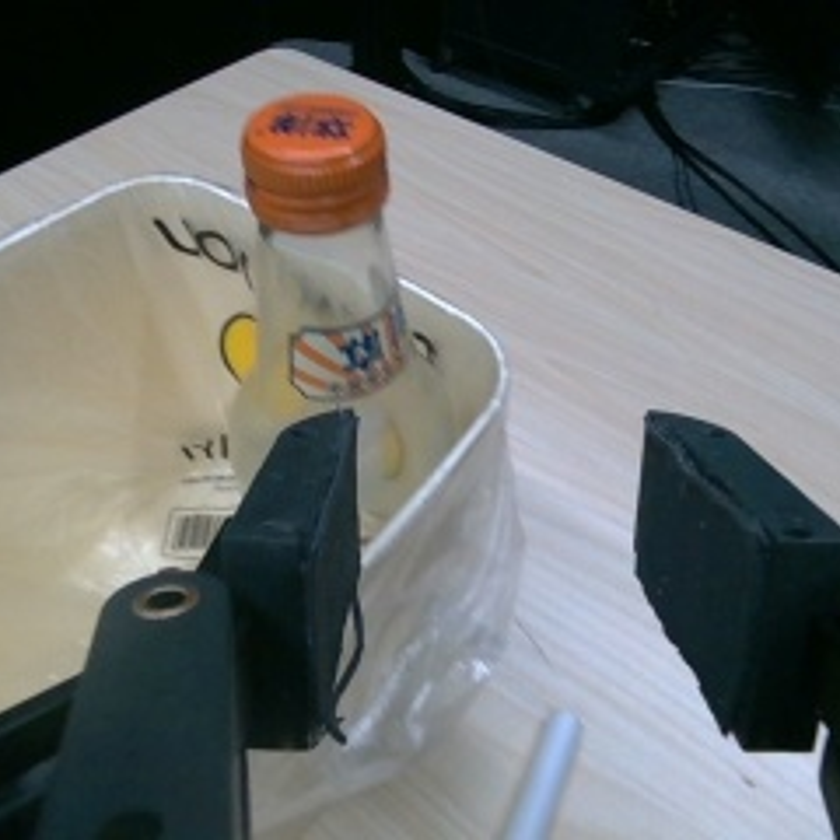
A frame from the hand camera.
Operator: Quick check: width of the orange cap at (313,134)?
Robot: 2.6 centimeters
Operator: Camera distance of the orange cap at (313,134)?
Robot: 13.9 centimeters
